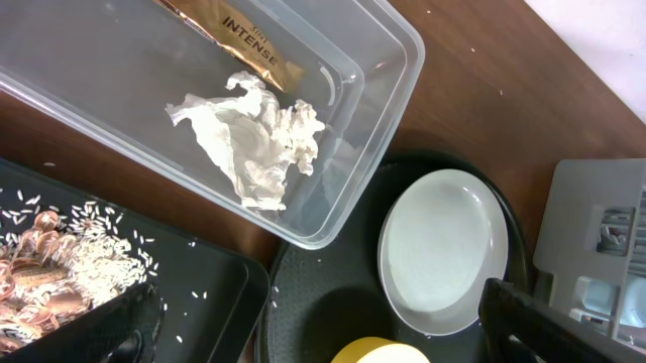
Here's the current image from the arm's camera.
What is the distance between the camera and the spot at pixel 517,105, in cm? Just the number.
45.6

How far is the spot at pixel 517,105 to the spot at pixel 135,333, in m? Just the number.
0.512

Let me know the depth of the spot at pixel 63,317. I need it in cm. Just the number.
23.1

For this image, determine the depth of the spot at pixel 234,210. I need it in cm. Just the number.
21.8

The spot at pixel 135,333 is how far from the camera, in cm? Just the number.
8.2

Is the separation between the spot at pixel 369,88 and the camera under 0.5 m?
Yes.

